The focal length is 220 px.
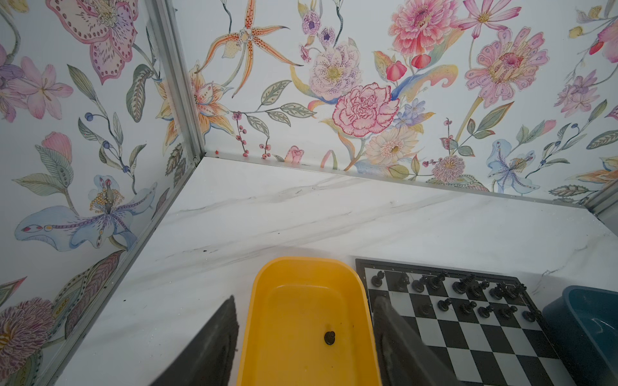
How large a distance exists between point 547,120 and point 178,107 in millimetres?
912

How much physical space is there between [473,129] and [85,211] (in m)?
0.83

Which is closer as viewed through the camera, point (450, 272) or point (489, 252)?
point (450, 272)

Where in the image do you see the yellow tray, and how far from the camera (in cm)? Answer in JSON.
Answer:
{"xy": [257, 290], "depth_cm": 30.7}

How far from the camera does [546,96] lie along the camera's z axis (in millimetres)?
503

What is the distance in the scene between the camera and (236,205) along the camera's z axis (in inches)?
19.24

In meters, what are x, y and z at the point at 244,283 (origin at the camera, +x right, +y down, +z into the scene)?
(-0.105, 0.154, 0.370)

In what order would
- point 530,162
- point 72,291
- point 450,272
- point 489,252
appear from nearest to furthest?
point 72,291, point 450,272, point 489,252, point 530,162

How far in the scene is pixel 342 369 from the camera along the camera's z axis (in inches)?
11.86

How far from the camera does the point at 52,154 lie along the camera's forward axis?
0.936 ft

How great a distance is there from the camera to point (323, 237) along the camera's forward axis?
45.5 cm

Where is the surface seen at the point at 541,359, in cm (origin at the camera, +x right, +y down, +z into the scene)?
(35.3, 24.1, 32.4)

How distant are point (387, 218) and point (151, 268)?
0.48 m

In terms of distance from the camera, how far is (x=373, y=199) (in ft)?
1.82

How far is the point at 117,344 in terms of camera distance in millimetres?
293

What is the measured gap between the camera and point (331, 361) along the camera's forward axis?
0.31 metres

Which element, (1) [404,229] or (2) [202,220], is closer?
(2) [202,220]

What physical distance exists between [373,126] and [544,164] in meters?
0.51
